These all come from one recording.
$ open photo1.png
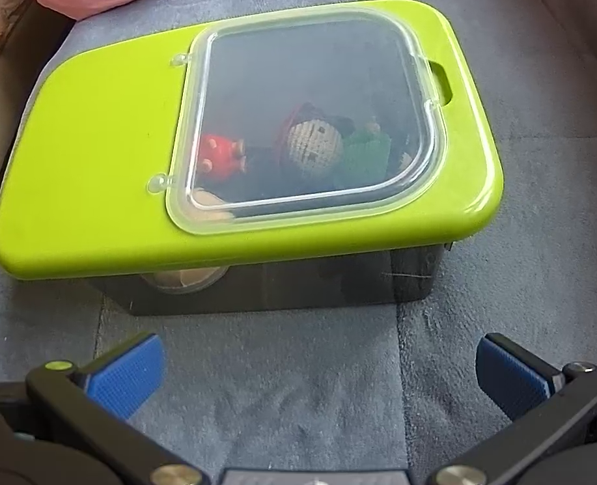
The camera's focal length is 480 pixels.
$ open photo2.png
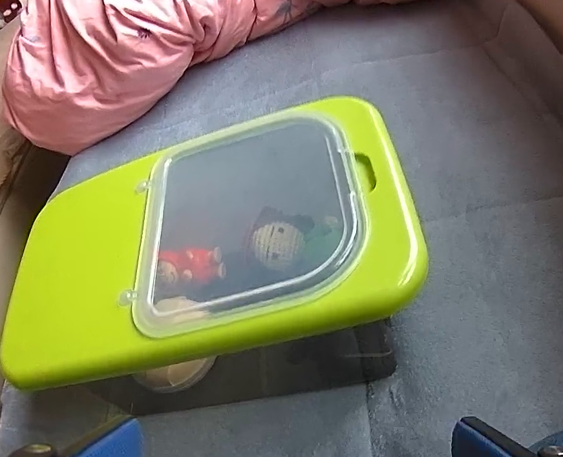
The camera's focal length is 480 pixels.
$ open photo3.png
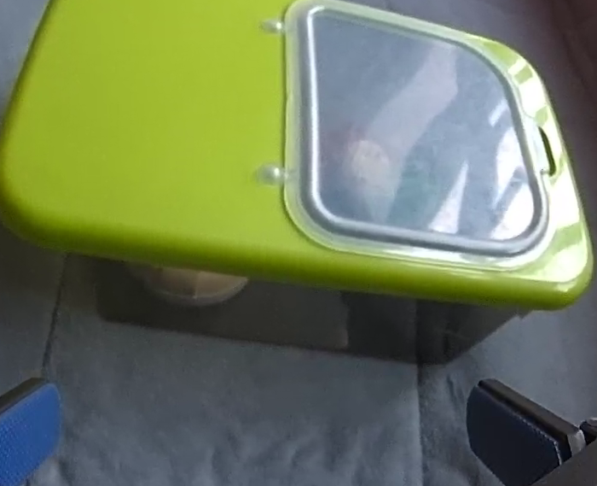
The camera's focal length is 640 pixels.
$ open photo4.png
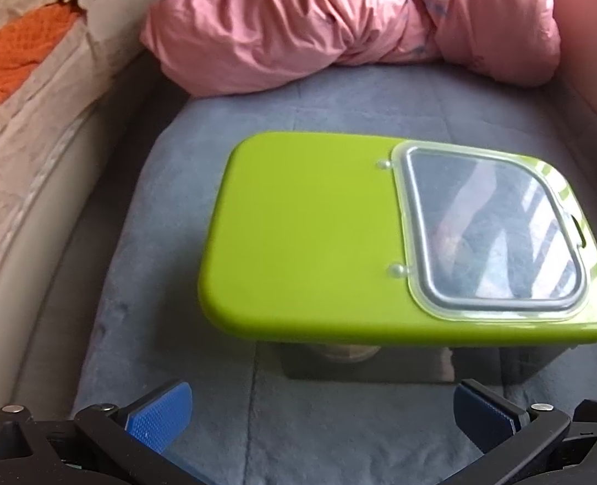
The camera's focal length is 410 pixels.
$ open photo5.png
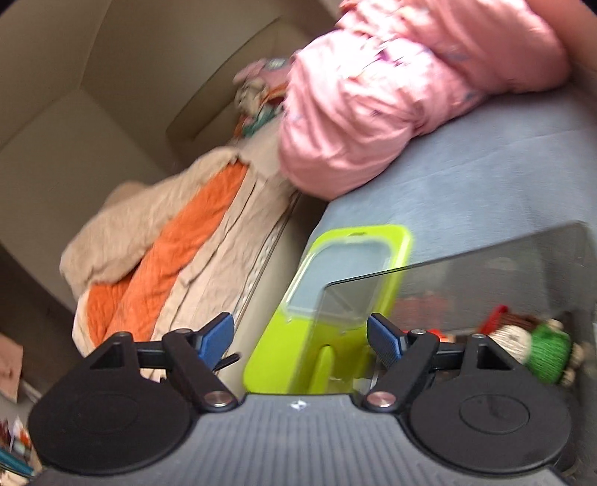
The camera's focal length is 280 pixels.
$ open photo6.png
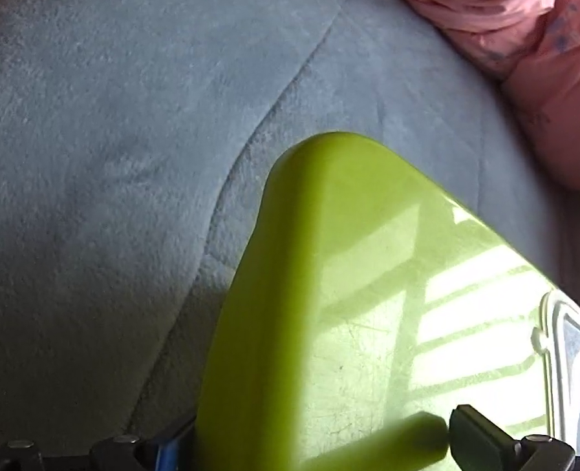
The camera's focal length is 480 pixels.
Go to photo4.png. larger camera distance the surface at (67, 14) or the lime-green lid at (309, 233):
the surface at (67, 14)
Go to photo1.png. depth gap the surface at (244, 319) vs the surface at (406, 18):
58 millimetres
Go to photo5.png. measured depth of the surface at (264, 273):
953 millimetres
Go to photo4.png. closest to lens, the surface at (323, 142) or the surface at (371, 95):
the surface at (323, 142)
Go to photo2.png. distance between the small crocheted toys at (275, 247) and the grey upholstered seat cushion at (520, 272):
236 millimetres
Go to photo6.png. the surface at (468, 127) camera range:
616 millimetres
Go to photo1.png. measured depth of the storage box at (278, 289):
414 millimetres
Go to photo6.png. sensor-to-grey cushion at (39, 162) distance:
219 millimetres
